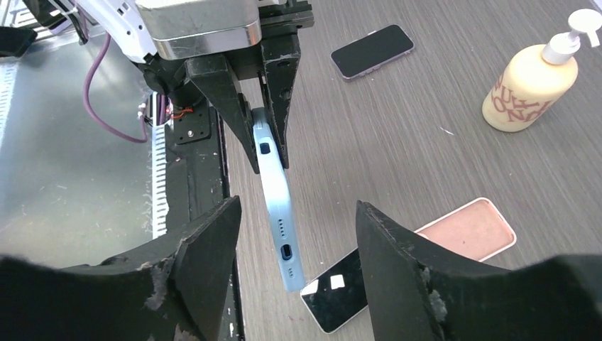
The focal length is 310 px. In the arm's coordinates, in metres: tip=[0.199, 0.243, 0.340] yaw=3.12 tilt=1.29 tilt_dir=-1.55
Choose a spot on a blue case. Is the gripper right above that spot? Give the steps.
Blue case: at (275, 182)
Where the gripper would land: (296, 206)
Error right in the image ~ -0.010 m
Error up in the image ~ 0.011 m
Image right, in the arm's axes = (cos(yaw), sin(yaw)) = (cos(3.12), sin(3.12)) = (-1.000, 0.022)
Image up, in the arm's axes = (-sin(yaw), cos(yaw)) = (-0.022, -1.000)
Move = error right * image right + error up * image up = -0.010 * (-1.000, 0.022) + 0.011 * (-0.022, -1.000) = (0.010, -0.011) m
New position = tip + move = (0.199, 0.243) + (0.010, -0.011) = (0.209, 0.232) m
Length of the move = sqrt(0.010**2 + (-0.011)**2) = 0.015 m
Lined up (within 0.02 m)? 0.015 < 0.02, so yes
